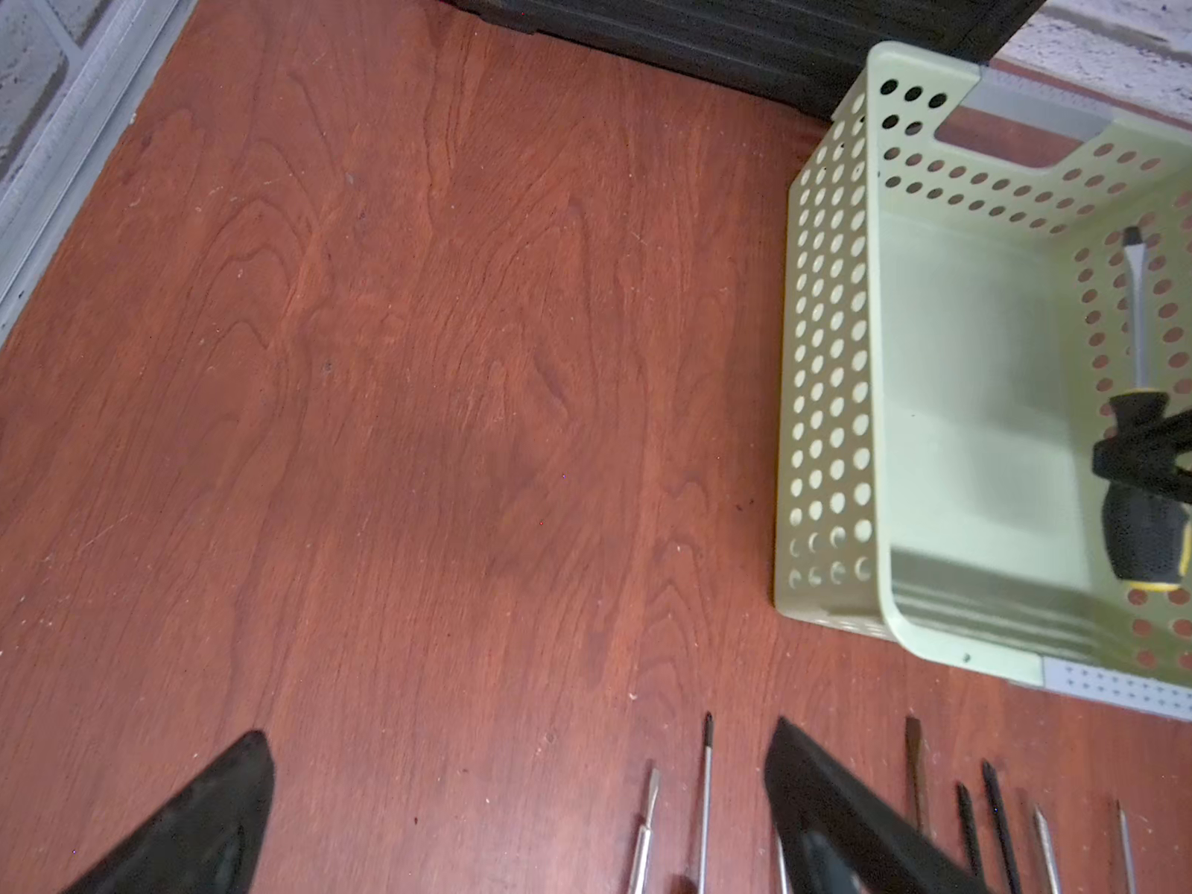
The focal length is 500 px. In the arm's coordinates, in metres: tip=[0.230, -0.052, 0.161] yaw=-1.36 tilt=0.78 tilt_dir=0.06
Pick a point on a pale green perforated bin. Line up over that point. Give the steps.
Pale green perforated bin: pixel (959, 346)
Going straight down, the gripper lands at: (480, 664)
Gap right in the picture ≈ 0.304 m
Gap up in the picture ≈ 0.177 m
Picture right, in the arm's axes = (cos(yaw), sin(yaw)) = (cos(-1.36), sin(-1.36)) = (0.209, -0.978)
Picture up, in the arm's axes = (-sin(yaw), cos(yaw)) = (0.978, 0.209)
Move = gap right × picture right + gap up × picture up = 0.304 × (0.209, -0.978) + 0.177 × (0.978, 0.209) = (0.237, -0.260) m
Target = tip + move = (0.230, -0.052) + (0.237, -0.260) = (0.467, -0.312) m
Distance to move = √(0.237² + (-0.260)²) = 0.352 m
Lined up before the move (within 0.02 m)? 0.352 ≥ 0.02, so no
